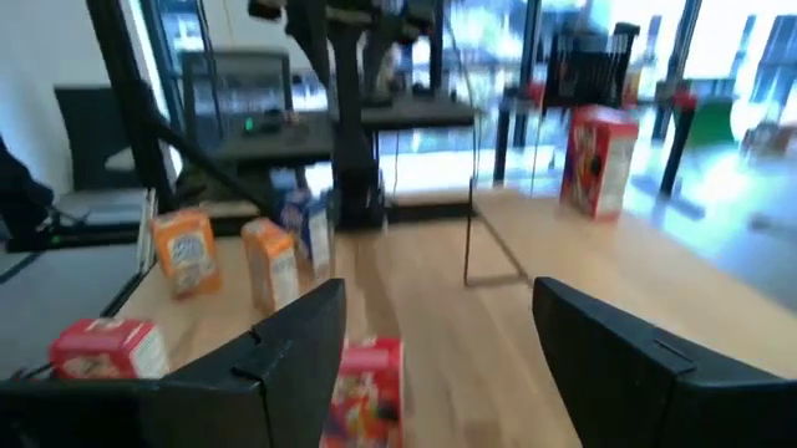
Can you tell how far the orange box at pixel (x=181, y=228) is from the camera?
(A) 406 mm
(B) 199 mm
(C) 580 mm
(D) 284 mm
(C)
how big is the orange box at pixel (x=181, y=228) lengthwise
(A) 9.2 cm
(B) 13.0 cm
(B)
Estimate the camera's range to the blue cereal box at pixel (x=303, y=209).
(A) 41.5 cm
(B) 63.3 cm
(B)
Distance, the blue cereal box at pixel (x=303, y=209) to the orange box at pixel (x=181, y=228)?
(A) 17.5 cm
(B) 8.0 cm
(A)
